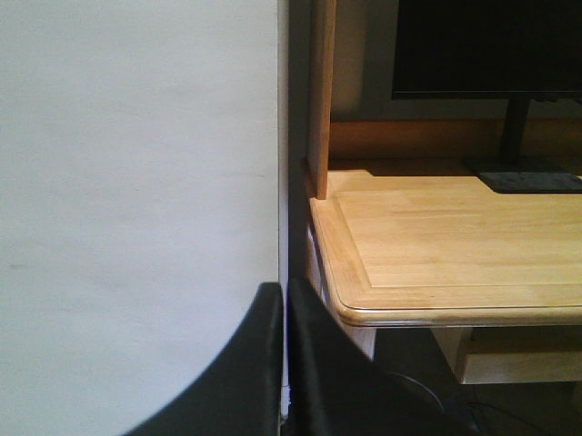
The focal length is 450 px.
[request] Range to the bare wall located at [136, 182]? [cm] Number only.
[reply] 72.3
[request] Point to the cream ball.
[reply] No cream ball in view.
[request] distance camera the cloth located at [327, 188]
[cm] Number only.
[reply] No cloth in view.
